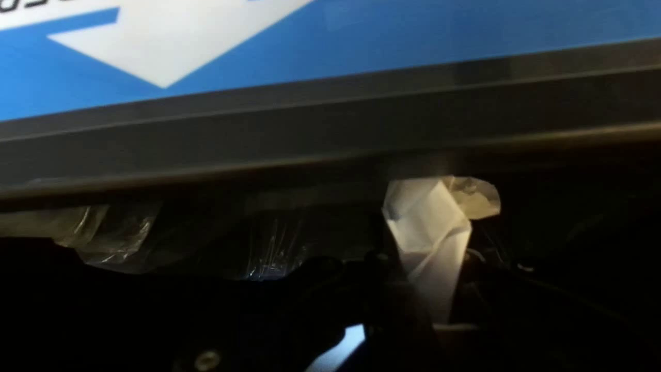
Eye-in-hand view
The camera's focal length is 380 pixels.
### Which one is farther, camera-wise: the spot at pixel (590, 162) or the spot at pixel (163, 221)?
the spot at pixel (163, 221)

### How far away does the label seen at (387, 41) sit from the point where this was shot? (in cm)
9.8 centimetres

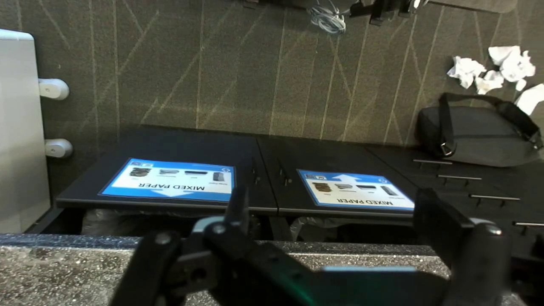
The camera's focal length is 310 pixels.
### Which one is farther, camera-wise: the spot at pixel (432, 150) or the spot at pixel (524, 236)?
the spot at pixel (432, 150)

### How far away does the black strapped bag seen at (488, 144) sit from the point where this was shot? (in cm)
119.9 centimetres

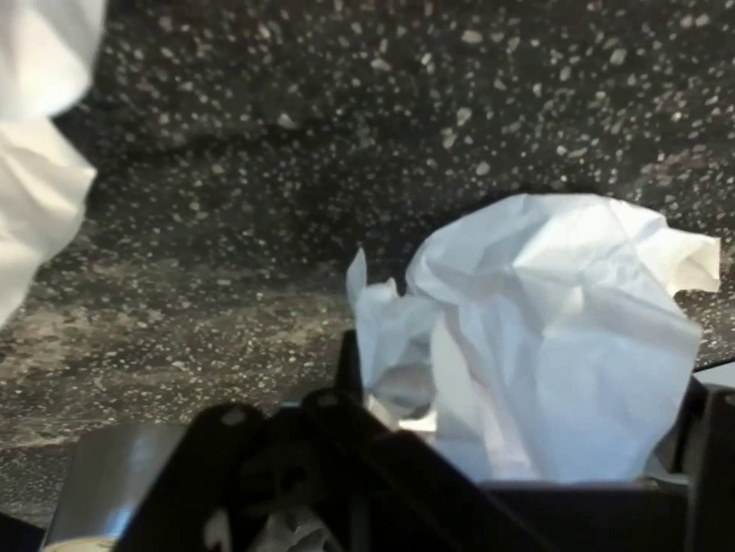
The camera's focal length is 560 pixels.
### Which one is farther, camera-wise: the spot at pixel (624, 369) or the spot at pixel (339, 24)?
the spot at pixel (624, 369)

### How far away does the spot at pixel (579, 190) sit from the point where this was shot? (in cm)
14.4 centimetres

